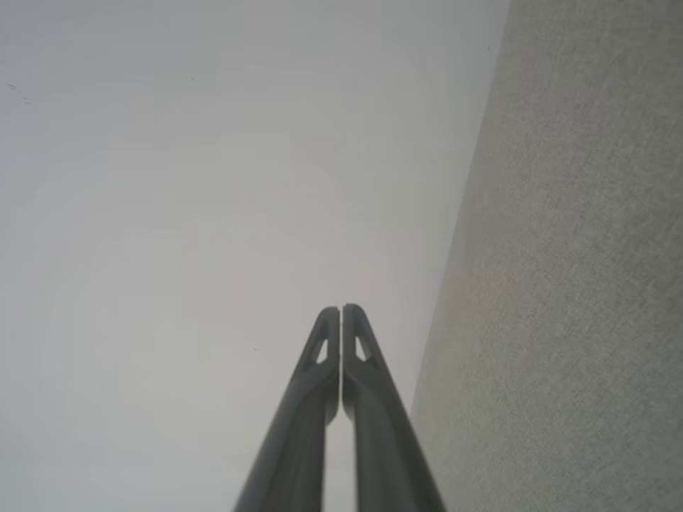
I'd like to know the distance between the surface at 608,201 and the surface at 538,119. Answer: 96 millimeters
I'd like to know the distance between the surface at 499,197 and the surface at 491,475. Answer: 233 millimeters
I'd like to know the distance between the surface at 542,311 and the surface at 501,206. Answer: 101 millimeters
Looking at this photo, would you say the surface at 542,311 is nearer to the camera than the surface at 499,197? (Y/N) Answer: Y
Let me know the depth of the surface at 491,475. Answer: 290 millimeters
